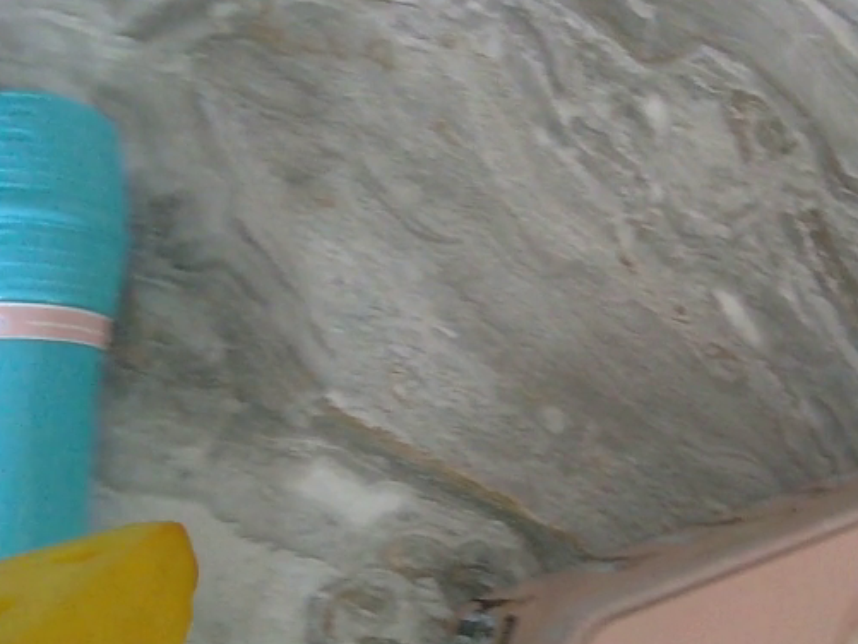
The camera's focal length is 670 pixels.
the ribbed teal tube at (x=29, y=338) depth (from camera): 166 millimeters
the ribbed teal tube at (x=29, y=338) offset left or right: left by 124 millimeters
